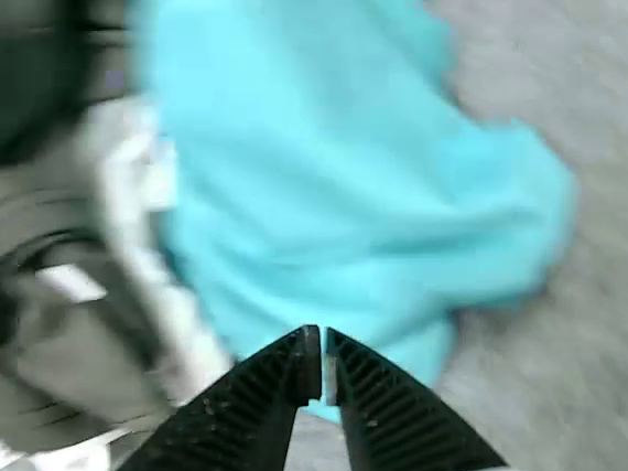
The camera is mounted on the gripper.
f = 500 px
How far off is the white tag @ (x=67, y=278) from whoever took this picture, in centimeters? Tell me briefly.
The white tag @ (x=67, y=278) has a depth from the camera of 18.2 centimeters.
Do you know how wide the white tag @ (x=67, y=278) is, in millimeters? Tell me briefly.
In reality, the white tag @ (x=67, y=278) is 10 millimeters wide.
